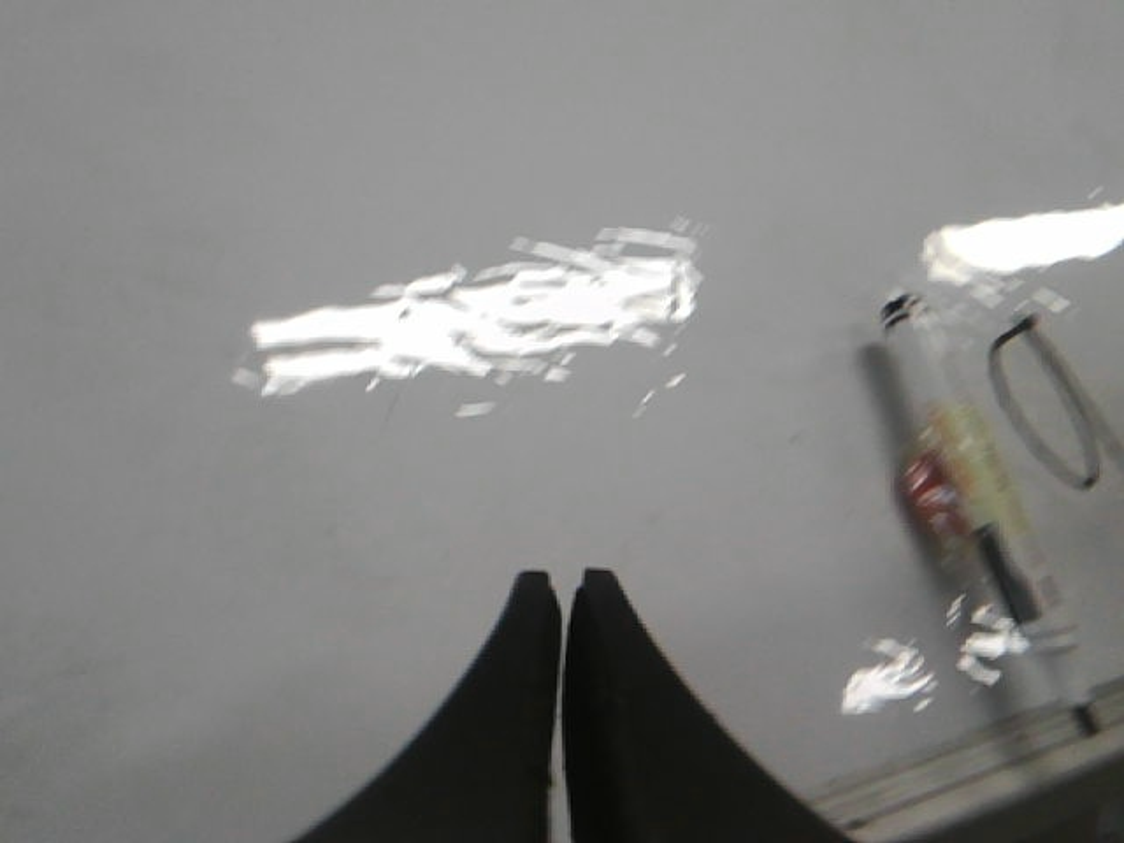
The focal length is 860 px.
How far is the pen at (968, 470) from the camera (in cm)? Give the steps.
True size ~ 14.1 cm
Edges: (892, 298), (1086, 733)
Apparent size = sqrt((1086 - 892)**2 + (733 - 298)**2) = 476 px
Depth = focal length * true size / apparent size = 860 * 14.1 / 476 = 25.5 cm
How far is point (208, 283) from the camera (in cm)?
24.7
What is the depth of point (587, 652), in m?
0.09
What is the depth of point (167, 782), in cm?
19.7
